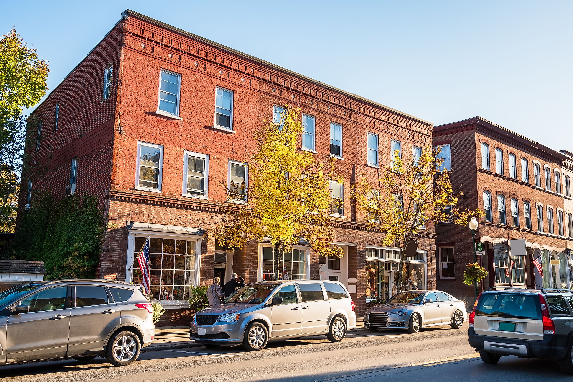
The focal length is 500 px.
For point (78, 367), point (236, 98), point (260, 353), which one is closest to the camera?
point (78, 367)

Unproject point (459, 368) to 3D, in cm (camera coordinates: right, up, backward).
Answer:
(339, -347, -972)

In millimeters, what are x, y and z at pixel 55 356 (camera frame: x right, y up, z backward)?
(-4286, -3081, -9234)

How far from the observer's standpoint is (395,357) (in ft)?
36.8

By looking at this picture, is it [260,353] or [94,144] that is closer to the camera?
[260,353]

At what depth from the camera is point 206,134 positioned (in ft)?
64.3

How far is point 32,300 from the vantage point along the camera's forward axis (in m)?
9.25

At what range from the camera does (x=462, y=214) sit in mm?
22641

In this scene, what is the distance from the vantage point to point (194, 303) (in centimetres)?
1775

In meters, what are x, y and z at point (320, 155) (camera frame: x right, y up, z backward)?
(1.63, 1.70, -23.64)

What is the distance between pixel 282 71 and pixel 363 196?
681 cm

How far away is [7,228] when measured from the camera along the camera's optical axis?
31.4 m

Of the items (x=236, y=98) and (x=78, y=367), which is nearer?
(x=78, y=367)

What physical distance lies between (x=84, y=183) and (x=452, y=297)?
14.9m

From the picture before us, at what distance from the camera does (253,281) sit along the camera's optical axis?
66.5ft

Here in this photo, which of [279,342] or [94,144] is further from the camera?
[94,144]

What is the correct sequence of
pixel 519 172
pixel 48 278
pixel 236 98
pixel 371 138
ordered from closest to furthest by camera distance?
1. pixel 48 278
2. pixel 236 98
3. pixel 371 138
4. pixel 519 172

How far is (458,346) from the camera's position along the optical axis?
13297mm

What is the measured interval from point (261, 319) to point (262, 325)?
0.15 metres

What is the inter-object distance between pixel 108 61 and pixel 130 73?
1.55 meters

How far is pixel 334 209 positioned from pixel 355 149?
11.6 ft

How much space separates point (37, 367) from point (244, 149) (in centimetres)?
1228

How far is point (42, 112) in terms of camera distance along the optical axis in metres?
25.6
